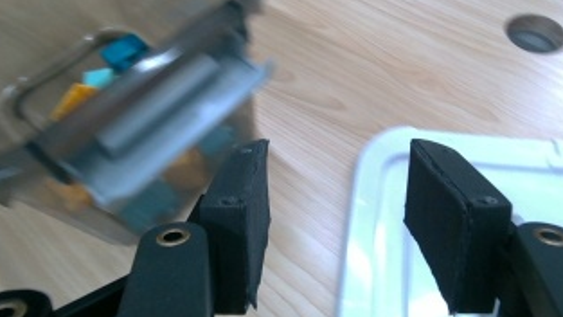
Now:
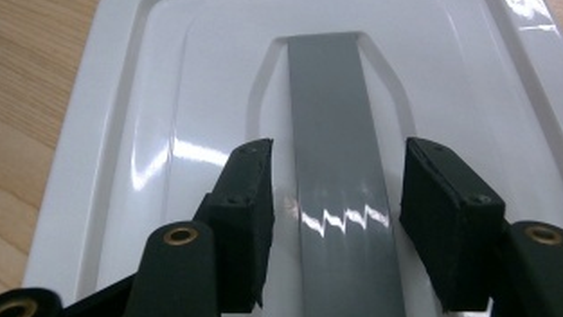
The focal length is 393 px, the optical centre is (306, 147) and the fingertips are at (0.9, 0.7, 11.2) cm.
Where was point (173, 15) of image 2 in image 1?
[400, 174]
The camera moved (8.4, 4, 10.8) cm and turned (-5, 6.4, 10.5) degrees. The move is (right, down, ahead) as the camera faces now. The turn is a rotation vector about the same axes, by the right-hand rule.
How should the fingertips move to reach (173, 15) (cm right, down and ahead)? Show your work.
Match in image 1: (400, 174)
Lens distortion: small
Corrected for the turn = (400, 174) rotated by (5, -6.4, -10.5) degrees = (355, 126)
Parallax in x = 355 - 173 = 182 px
Pixels from centre = 355 - 306 = 49 px
Depth = (focal length × move right - pixels from centre × move ahead) / parallax = (393 × 8.4 - 49 × 10.8) / 182 = (3301.2 - 529.2) / 182 = 2772 / 182 = 15.2 cm
Right of the camera = (x - centre x) × depth / focal length = (173 - 306) × 15.2 / 393 = -5.1 cm
Down from the camera = (y - centre y) × depth / focal length = (15 - 147) × 15.2 / 393 = -5.1 cm
From the fingertips = (right, down, depth) - fingertips = (-5.1, -5.1, 15.2) - (0.9, 0.7, 11.2) = (-6.0, -5.8, 4.0) cm
Between the fingers? no
